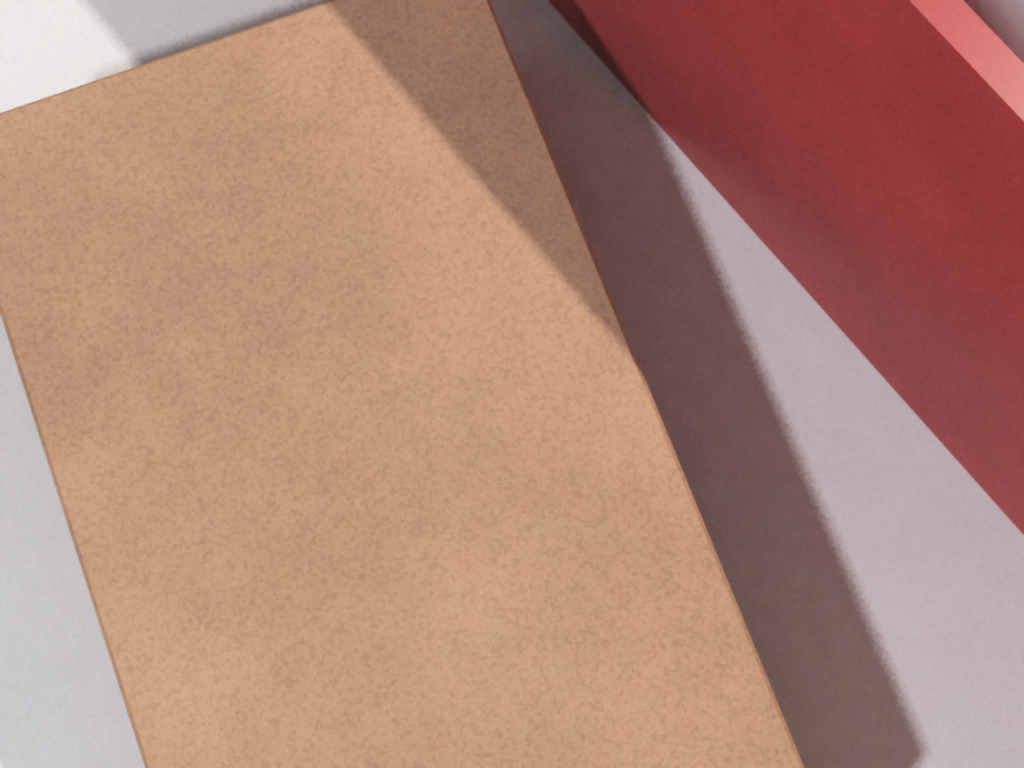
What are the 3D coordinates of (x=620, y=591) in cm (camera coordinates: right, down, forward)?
(1.9, 3.6, 30.4)

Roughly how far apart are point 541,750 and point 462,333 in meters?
0.075

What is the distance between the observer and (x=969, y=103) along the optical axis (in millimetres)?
257

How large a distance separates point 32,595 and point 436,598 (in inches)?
3.74

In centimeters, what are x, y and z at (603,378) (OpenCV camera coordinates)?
(1.6, -0.1, 31.4)

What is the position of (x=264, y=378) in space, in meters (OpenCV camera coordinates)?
(-0.044, -0.001, 0.313)

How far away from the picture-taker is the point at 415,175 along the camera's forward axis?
323 mm

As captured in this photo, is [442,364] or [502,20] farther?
[502,20]

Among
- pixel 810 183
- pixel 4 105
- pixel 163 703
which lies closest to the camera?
pixel 163 703

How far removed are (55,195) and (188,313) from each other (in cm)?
3.4

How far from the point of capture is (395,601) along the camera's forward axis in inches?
11.96

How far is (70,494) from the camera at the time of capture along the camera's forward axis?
1.011 ft

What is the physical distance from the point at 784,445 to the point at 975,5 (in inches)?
3.74

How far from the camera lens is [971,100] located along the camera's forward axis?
25.6cm

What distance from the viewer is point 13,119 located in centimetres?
32.6

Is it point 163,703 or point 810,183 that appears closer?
point 163,703

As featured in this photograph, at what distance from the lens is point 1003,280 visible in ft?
0.938

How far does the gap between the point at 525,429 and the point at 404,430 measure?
2.2 cm

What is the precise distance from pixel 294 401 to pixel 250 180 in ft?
0.141

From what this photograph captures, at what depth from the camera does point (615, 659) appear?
0.989 ft

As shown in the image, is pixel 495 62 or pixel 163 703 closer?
pixel 163 703

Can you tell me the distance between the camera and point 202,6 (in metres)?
0.382

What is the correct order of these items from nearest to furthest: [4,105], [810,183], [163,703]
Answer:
[163,703], [810,183], [4,105]
